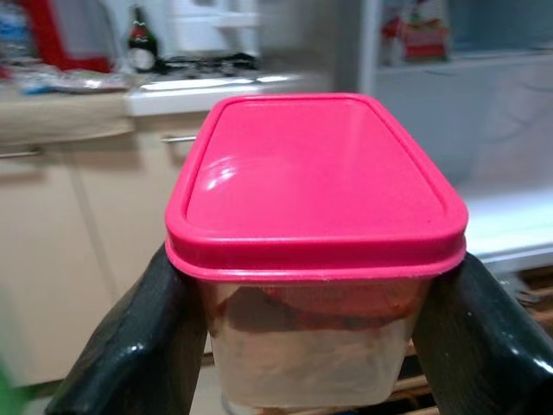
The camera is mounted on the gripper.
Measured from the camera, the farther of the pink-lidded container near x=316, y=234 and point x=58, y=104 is point x=58, y=104.
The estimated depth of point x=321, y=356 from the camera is 3.5 in.
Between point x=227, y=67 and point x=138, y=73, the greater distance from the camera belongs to point x=138, y=73.
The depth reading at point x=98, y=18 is 35.8 in.
